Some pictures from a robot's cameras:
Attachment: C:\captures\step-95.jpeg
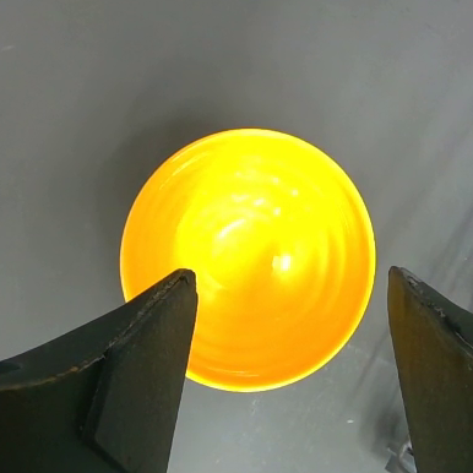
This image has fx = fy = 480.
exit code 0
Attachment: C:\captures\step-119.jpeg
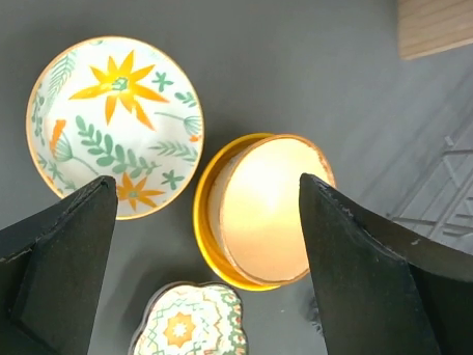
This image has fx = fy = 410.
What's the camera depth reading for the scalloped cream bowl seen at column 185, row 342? 33.3 cm
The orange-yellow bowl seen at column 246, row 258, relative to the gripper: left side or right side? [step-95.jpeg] left
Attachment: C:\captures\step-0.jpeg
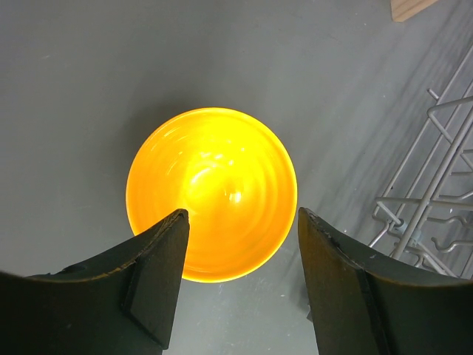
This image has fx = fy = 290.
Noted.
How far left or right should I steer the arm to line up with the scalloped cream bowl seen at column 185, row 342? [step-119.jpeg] left by 1.6 cm
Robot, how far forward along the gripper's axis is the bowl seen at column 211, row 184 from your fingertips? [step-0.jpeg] 6.8 cm
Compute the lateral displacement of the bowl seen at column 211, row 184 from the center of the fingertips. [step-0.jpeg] left by 2.6 cm
